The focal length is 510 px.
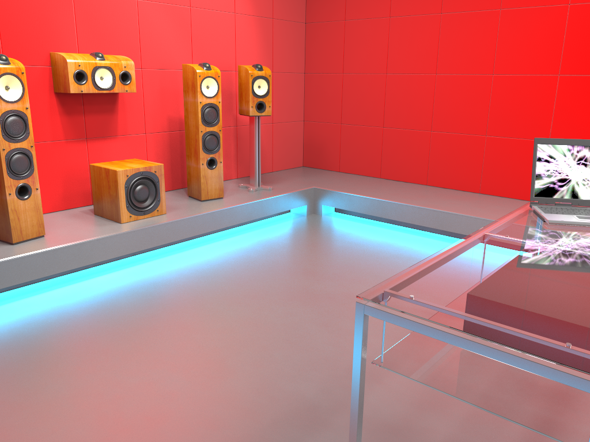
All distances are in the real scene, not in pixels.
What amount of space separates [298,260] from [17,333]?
173 cm

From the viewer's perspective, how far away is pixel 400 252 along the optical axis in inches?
145

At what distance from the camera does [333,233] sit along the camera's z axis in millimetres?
4108

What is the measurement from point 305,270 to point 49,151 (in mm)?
1960

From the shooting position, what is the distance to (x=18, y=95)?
283 centimetres

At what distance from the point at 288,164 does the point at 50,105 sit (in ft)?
8.48

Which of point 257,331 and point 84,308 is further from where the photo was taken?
point 84,308

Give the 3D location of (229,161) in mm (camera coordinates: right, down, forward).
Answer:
(-625, -565, 4841)

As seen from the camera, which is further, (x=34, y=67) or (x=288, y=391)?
(x=34, y=67)

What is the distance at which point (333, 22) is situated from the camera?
16.7 ft

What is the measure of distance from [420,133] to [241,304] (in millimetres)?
2718

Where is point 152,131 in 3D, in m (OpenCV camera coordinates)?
(-1.15, -0.73, 4.15)

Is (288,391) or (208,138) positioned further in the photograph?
(208,138)

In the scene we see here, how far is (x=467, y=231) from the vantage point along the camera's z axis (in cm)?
376

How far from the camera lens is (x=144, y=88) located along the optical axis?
13.2 ft

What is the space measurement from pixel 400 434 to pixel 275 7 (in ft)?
14.0

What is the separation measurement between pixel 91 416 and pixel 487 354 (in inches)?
57.6

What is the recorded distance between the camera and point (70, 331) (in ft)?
8.12

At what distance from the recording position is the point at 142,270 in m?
3.27

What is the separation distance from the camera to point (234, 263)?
341 centimetres

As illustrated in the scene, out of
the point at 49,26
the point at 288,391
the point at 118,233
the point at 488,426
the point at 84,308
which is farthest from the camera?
the point at 49,26

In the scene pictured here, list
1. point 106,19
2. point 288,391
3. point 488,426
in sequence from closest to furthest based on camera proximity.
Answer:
point 488,426 → point 288,391 → point 106,19

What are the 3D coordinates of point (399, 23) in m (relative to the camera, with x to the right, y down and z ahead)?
(0.95, -1.79, 4.64)
